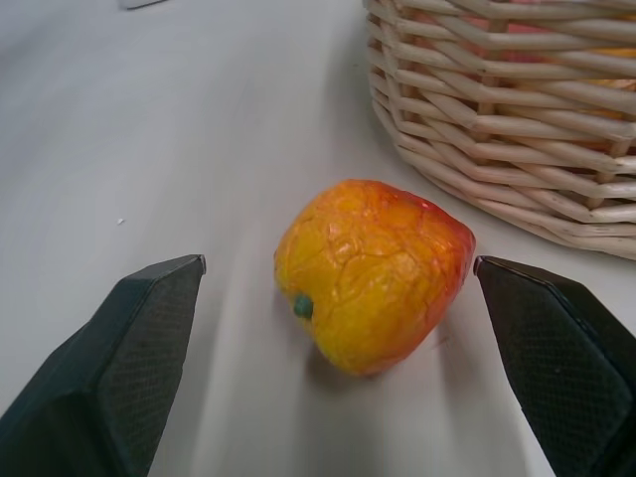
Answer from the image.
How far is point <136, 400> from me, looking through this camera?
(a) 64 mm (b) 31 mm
(a) 64 mm
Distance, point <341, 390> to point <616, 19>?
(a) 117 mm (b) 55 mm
(a) 117 mm
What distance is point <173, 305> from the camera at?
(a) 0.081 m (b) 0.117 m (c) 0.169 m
(a) 0.081 m
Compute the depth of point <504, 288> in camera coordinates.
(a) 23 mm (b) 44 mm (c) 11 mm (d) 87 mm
(d) 87 mm
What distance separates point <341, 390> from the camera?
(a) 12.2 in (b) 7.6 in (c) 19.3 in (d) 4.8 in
(d) 4.8 in
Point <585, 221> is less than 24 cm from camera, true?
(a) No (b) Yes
(b) Yes
